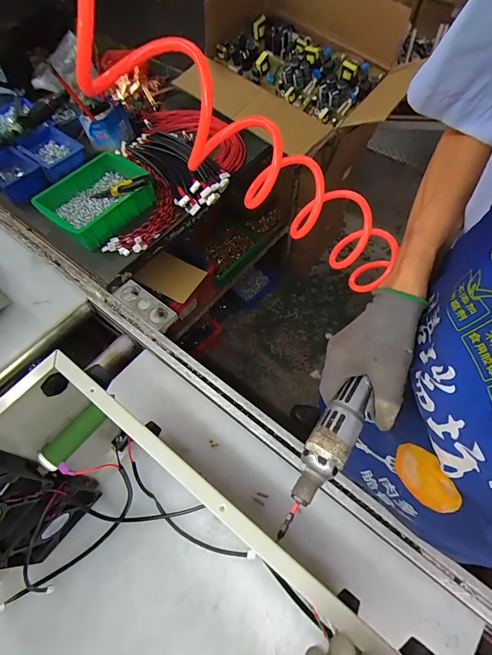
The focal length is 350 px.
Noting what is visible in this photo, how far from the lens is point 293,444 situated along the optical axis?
24.77 inches

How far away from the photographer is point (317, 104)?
106.2 centimetres

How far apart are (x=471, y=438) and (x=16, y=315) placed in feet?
2.729

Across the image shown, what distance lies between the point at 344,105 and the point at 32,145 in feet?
2.884

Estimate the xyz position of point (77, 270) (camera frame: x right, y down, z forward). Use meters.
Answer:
(-0.386, -0.130, 0.811)

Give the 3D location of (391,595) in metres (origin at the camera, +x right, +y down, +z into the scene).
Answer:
(0.211, 0.388, 0.513)

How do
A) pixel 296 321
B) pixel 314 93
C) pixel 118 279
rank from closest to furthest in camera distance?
pixel 118 279
pixel 314 93
pixel 296 321

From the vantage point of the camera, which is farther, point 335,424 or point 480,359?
point 335,424

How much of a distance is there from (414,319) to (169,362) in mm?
483

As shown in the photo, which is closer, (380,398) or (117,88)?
(380,398)

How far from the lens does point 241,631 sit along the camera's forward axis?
50.4 centimetres

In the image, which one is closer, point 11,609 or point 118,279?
point 11,609

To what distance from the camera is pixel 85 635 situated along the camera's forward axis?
19.69 inches

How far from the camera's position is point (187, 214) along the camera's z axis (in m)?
0.880

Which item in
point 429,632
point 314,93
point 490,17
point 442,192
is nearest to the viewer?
point 490,17

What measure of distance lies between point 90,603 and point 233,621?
0.210 meters

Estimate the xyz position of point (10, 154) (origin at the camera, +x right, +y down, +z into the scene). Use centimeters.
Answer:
(-59.4, -43.6, 89.2)

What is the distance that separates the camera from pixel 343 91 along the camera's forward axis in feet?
3.413

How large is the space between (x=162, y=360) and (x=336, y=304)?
1074mm

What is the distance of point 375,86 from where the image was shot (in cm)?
104.8

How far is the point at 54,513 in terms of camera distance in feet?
1.569

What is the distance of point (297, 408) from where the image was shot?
1.367 metres

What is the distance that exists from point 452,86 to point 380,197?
1.811 m
